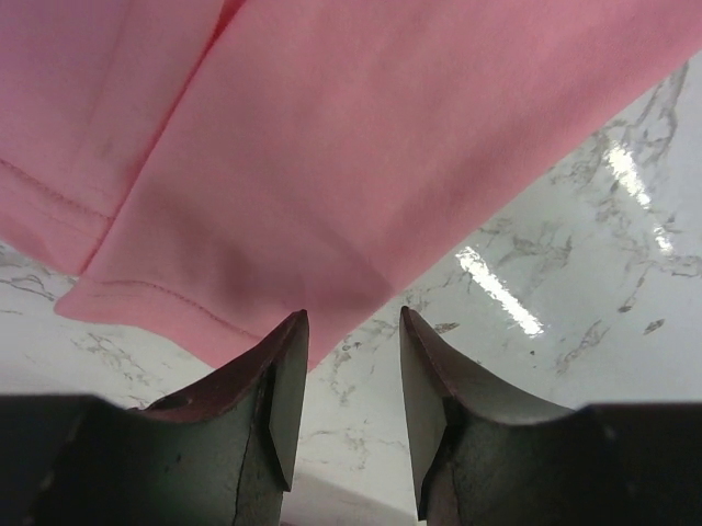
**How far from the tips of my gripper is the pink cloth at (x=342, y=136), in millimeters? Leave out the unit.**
61

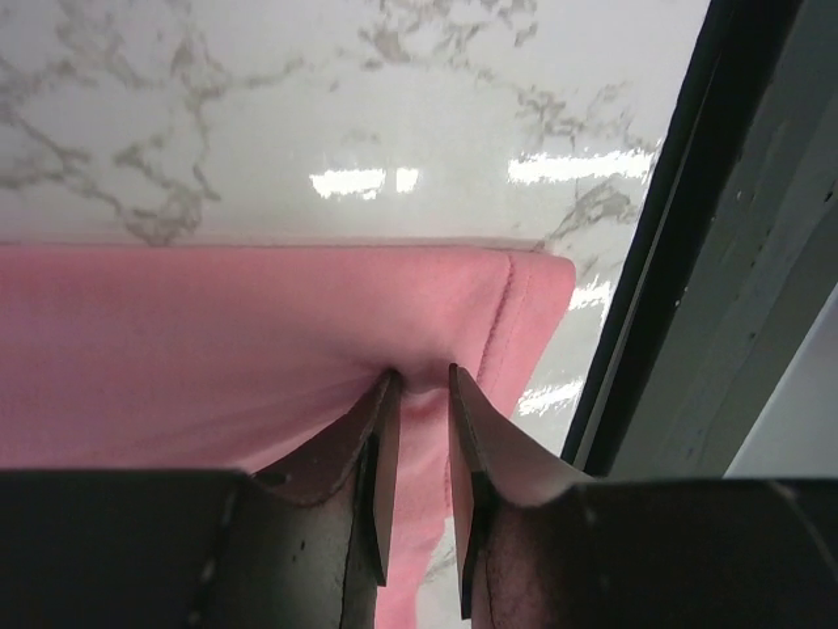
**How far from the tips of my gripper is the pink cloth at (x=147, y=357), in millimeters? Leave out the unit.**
71

